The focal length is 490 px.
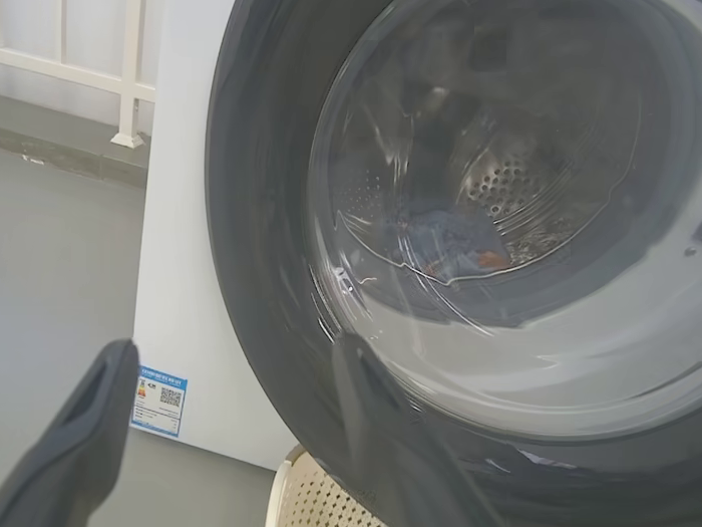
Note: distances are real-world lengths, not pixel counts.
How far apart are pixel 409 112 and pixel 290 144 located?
0.342 ft

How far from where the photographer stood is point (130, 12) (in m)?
0.958

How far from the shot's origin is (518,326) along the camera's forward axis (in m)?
0.517

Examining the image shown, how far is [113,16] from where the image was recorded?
3.167 feet

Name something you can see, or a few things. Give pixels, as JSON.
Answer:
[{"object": "washing machine door", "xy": [552, 212]}]

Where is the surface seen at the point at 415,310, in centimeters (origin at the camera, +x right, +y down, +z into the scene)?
(6.2, 4.8, 51.3)

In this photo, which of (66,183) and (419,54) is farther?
(66,183)

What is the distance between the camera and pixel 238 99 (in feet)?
1.168

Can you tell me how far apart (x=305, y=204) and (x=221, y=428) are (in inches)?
12.39

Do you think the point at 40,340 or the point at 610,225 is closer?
the point at 610,225

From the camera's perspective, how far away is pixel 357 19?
0.351m

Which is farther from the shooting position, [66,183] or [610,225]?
[66,183]

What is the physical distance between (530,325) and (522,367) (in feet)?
0.149

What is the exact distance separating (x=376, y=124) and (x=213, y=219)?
0.160m

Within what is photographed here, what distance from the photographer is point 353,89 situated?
396 mm

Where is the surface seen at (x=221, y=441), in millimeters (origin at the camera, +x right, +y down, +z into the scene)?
(-160, 223, 591)

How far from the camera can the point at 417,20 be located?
371 millimetres

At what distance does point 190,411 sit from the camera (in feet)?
1.863
